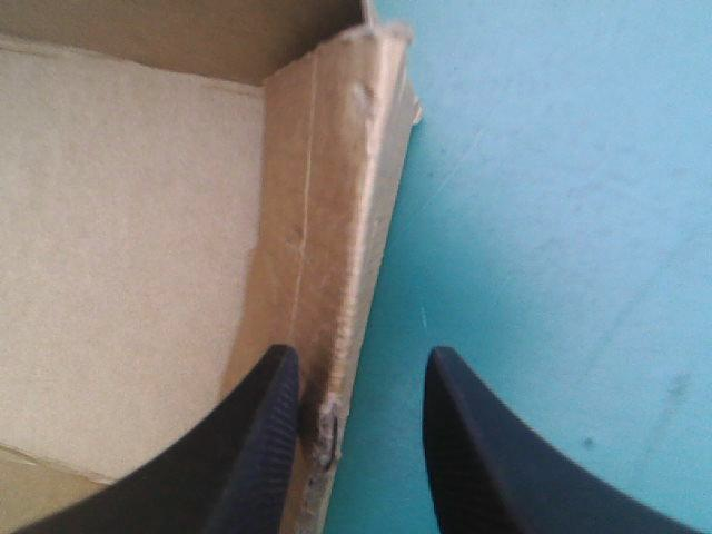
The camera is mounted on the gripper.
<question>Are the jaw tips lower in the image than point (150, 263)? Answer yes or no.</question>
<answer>Yes</answer>
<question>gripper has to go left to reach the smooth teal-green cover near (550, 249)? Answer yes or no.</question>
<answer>No</answer>
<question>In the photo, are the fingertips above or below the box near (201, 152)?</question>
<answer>Below</answer>
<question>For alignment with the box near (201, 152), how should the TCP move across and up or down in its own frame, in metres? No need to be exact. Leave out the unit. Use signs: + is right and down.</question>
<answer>[-0.06, -0.03]</answer>
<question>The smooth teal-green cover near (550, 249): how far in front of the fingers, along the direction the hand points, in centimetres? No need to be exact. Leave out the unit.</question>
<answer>9</answer>
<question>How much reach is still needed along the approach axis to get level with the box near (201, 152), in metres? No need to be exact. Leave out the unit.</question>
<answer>0.12</answer>
